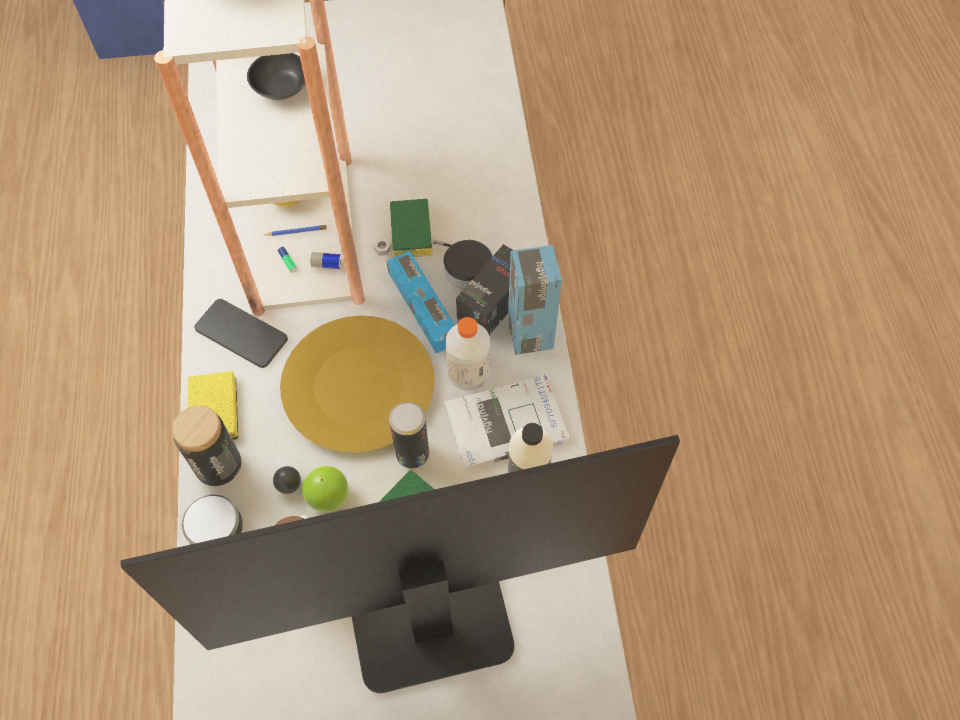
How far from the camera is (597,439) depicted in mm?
2314

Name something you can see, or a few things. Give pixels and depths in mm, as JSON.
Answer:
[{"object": "can", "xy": [409, 434], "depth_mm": 1470}, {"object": "box", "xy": [533, 298], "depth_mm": 1534}]

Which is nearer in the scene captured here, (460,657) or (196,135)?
(196,135)

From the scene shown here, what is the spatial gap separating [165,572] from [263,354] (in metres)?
0.67

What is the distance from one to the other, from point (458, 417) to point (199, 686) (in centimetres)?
54.7

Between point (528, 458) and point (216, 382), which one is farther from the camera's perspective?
point (216, 382)

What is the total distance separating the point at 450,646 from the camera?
144.3 centimetres

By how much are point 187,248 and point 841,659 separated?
152.3 cm

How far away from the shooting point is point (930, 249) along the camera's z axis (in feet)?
8.41

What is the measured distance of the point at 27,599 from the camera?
84.27 inches

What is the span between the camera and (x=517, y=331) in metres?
1.61

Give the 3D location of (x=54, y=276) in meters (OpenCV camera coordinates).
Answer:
(-1.063, -0.209, 2.532)

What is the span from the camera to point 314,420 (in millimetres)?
1613

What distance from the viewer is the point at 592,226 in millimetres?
2600

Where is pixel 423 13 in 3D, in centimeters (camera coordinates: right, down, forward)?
(-11.5, -70.5, 206.3)

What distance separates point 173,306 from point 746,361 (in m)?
1.40

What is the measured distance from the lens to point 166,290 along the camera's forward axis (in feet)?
8.24

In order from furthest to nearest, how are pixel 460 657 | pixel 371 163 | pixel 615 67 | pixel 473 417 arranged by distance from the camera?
pixel 615 67 → pixel 371 163 → pixel 473 417 → pixel 460 657
